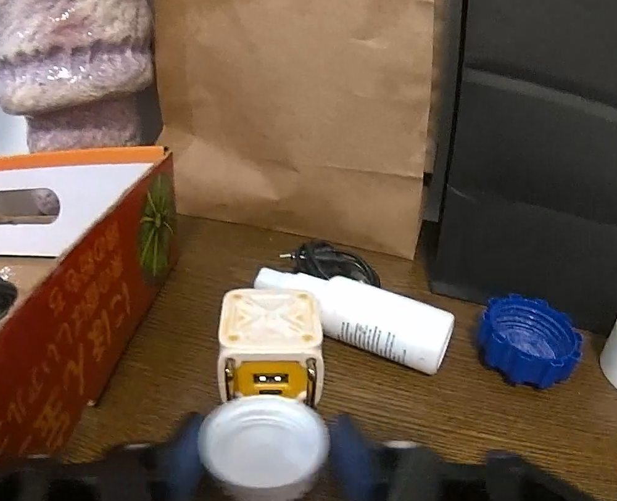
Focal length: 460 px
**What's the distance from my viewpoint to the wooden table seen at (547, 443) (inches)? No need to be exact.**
6

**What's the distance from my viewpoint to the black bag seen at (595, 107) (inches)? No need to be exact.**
8

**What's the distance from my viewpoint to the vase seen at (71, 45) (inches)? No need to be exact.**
10

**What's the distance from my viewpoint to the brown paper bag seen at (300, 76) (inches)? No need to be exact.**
11

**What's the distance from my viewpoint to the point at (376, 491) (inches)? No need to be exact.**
3

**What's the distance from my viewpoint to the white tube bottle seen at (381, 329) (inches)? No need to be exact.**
8

